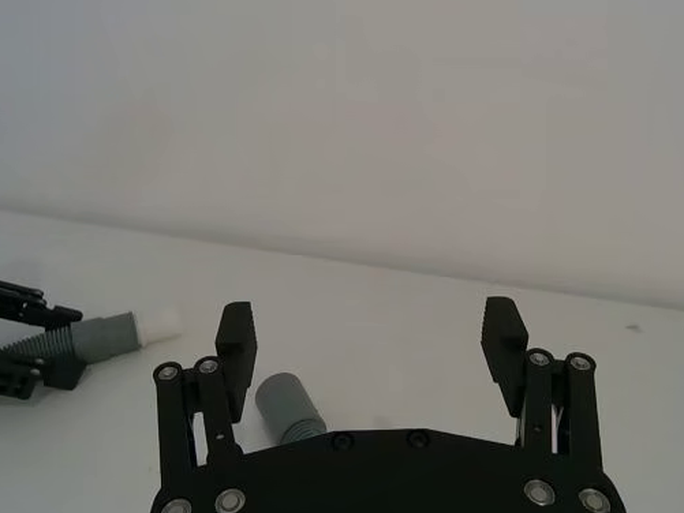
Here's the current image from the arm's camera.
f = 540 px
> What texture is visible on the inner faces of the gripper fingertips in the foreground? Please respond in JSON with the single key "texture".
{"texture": "ridged"}
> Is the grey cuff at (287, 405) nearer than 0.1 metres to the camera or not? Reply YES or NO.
NO
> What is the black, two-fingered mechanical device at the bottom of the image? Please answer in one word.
Gripper
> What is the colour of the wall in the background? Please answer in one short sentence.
The wall is off-white.
